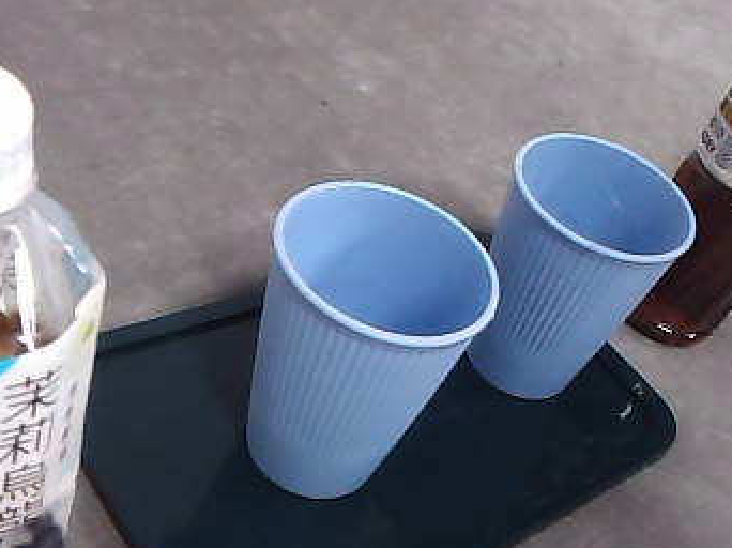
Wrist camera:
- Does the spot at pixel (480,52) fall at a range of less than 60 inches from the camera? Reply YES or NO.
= YES
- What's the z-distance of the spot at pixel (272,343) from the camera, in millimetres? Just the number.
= 348
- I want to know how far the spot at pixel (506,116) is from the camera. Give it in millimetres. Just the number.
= 667
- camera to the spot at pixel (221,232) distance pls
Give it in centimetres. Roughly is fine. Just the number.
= 50
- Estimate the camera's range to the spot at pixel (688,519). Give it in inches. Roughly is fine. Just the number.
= 17
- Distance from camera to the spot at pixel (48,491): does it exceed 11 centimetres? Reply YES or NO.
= YES
